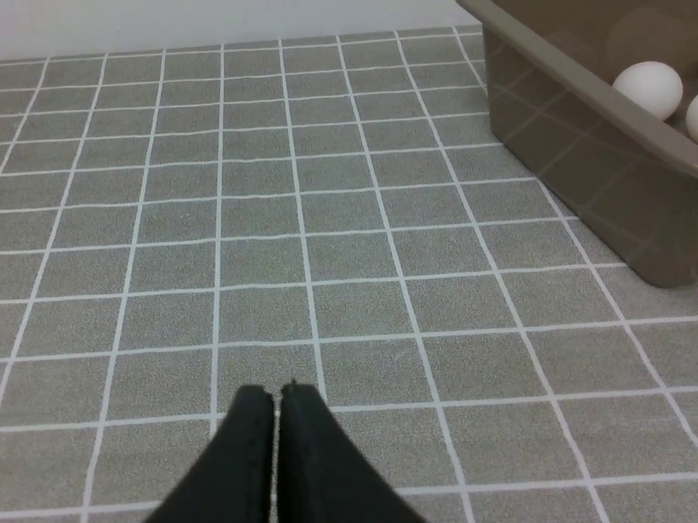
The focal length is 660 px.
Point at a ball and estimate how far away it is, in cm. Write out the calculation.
Location: (648, 82)
Opposite edges: (627, 68), (679, 103)
Size in pixels = √((679 − 627)² + (103 − 68)²) = 63 px
Real size ≈ 3.5 cm
Distance = focal length × real size ÷ size in pixels = 660 × 3.5 ÷ 63 = 36.7 cm
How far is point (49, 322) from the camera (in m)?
0.32
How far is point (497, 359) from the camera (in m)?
0.29
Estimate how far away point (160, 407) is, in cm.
28.3
